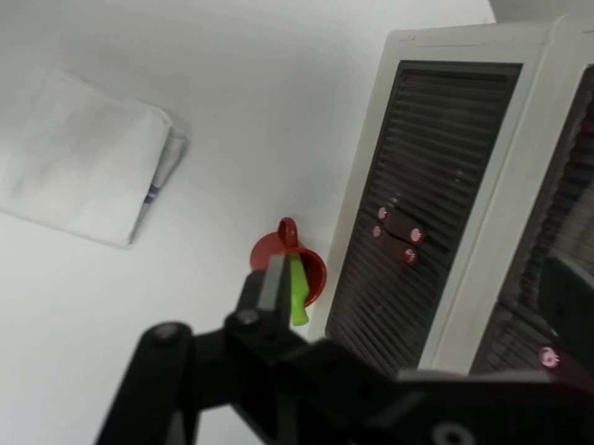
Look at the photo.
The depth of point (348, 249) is 68.0 cm.
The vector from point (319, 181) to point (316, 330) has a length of 27.7 cm.
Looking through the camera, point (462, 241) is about 45.7 cm away.
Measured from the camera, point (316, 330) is 76.2 cm away.
